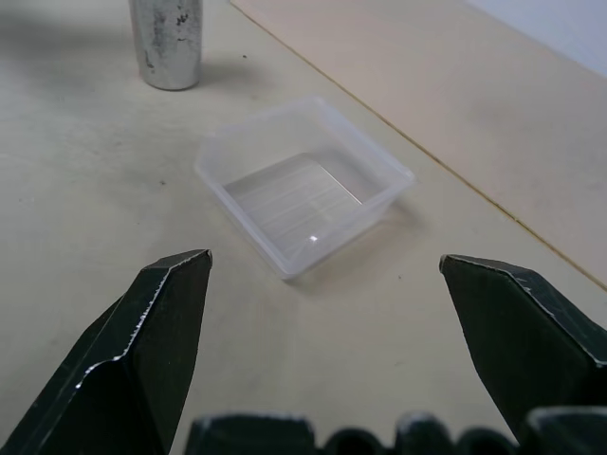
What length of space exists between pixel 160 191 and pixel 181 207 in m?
0.019

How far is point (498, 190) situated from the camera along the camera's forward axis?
318 mm

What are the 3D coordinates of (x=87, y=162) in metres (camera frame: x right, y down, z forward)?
(-0.142, -0.044, 0.250)

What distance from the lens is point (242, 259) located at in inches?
8.93

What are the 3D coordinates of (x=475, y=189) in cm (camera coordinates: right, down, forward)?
(14.8, -3.3, 31.5)

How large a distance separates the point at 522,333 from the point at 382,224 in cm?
19.9

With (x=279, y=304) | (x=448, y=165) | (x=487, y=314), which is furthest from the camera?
(x=448, y=165)

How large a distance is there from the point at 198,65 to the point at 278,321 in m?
0.233

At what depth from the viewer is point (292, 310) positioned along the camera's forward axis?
21.1 cm

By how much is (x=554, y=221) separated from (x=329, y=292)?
21.3 cm

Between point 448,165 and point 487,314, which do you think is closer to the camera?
point 487,314

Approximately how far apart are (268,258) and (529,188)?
0.248m

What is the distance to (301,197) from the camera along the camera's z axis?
10.64 inches

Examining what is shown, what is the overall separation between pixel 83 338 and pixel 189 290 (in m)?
0.026

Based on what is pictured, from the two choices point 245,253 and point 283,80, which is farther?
point 283,80

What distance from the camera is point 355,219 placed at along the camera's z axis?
0.875 feet

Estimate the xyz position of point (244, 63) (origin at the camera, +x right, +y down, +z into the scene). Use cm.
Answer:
(-5.4, -16.2, 36.8)

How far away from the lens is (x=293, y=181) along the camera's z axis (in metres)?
0.279

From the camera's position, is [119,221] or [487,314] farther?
[119,221]

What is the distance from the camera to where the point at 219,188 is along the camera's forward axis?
0.257 meters

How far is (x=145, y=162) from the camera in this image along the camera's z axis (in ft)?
0.854

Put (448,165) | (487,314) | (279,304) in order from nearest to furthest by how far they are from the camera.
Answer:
(487,314), (279,304), (448,165)

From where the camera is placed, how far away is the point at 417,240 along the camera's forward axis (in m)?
0.263
